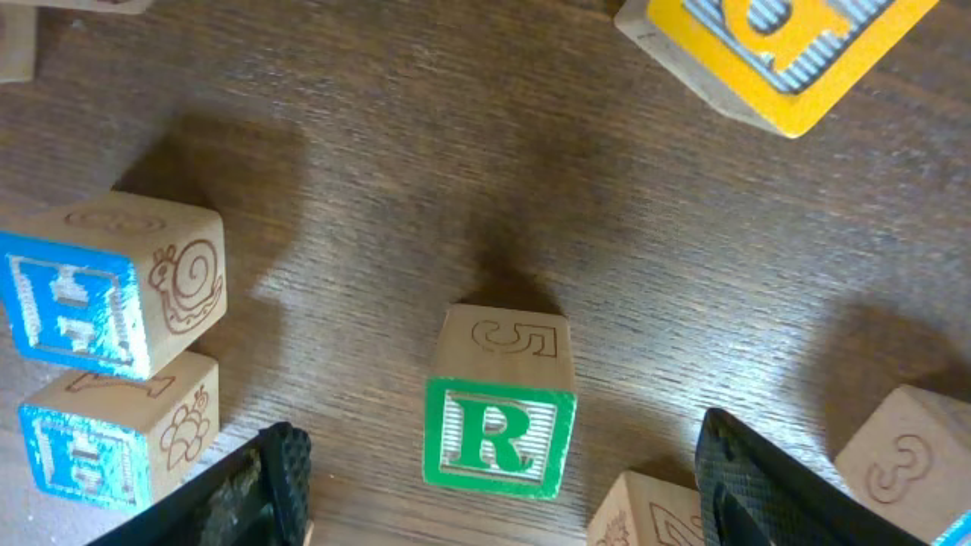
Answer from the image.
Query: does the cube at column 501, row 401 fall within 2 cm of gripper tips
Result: yes
